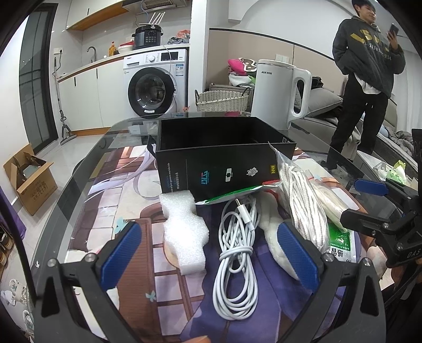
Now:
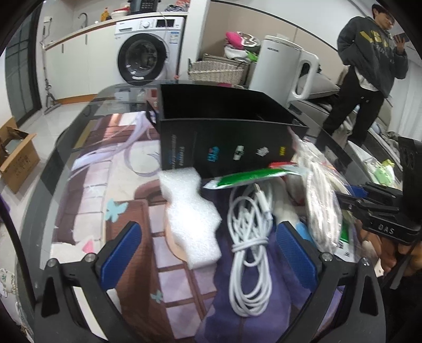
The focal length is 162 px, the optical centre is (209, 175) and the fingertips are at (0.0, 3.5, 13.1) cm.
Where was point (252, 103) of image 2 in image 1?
[242, 128]
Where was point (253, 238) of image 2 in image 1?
[236, 246]
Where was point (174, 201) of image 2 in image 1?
[170, 217]
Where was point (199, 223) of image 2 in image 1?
[189, 234]
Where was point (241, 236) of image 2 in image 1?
[228, 246]
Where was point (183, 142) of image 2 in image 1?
[177, 168]
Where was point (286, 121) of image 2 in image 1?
[275, 140]
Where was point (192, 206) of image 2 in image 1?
[184, 220]
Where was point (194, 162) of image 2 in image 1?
[189, 186]
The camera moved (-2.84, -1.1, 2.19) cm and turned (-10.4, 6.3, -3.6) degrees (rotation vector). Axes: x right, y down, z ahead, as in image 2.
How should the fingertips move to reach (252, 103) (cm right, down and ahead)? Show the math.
Same point in image 1: (242, 128)
Lens distortion: too large to triangulate
Estimated depth: about 25.4 cm
Right of the camera: about 7.3 cm
Down from the camera: about -12.5 cm
Offset = (right, down, depth) - fingertips = (7.3, -12.5, 25.4) - (0.0, 3.5, 13.1) = (7.3, -16.0, 12.3) cm
If I closed now, would that point be between the fingertips? no
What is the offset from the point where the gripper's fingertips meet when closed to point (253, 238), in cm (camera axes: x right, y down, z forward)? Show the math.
Same point in image 1: (236, 246)
Lens distortion: small
With the camera's turn undone = (236, 246) rotated by (10.4, -6.3, 3.6) degrees = (214, 214)
Parallax in x = 214 - 253 = -39 px
Pixels from centre = 214 - 209 = 5 px
Depth = (focal length * move right - pixels from centre * move ahead) / parallax = (162 * (-2.84) - 5 * 2.19) / (-39) = (-460.08 - 10.95) / (-39) = -471.03 / (-39) = 12.1 cm
Right of the camera: about 3.5 cm
Down from the camera: about 5.1 cm
Offset = (right, down, depth) - fingertips = (3.5, 5.1, 12.1) - (0.0, 3.5, 13.1) = (3.5, 1.6, -1.0) cm
If I closed now, would that point be between the fingertips? maybe
